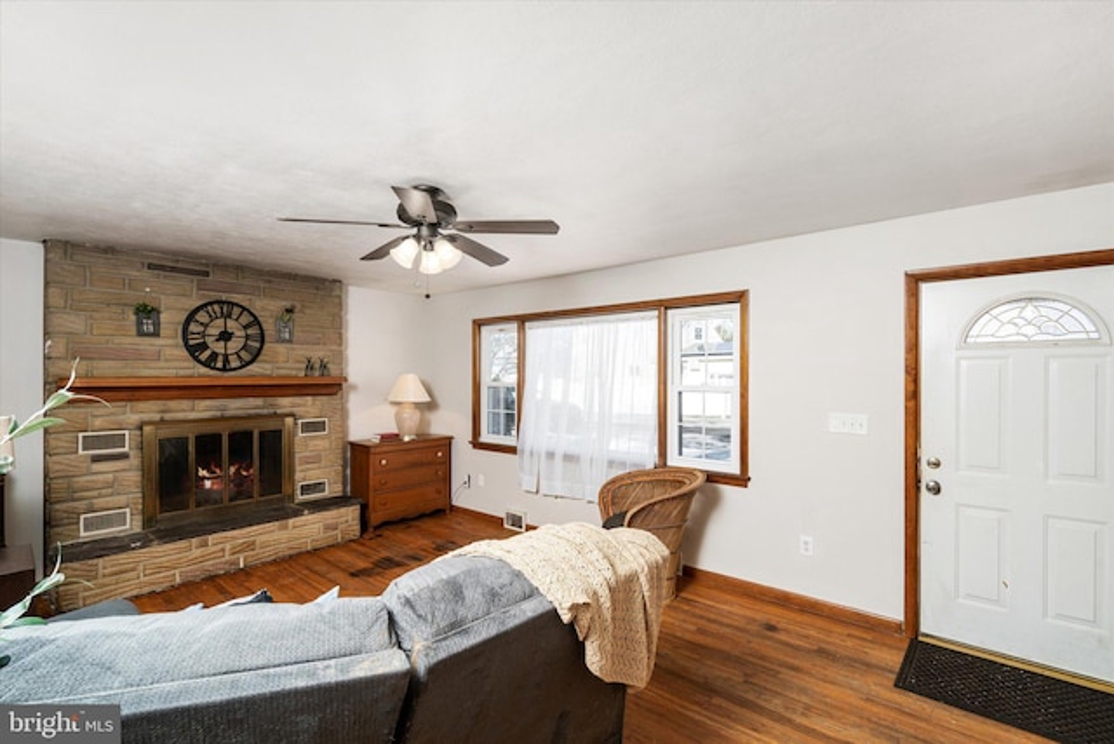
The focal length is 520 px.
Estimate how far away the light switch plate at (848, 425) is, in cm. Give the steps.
Edge pixels: (827, 422), (868, 424)
True size ≈ 24.6 cm
Size in the image = √((868 − 827)² + (424 − 422)²) = 41 px
Distance from the camera = focal length × true size / size in the image = 520 × 24.6 / 41 = 312.0 cm
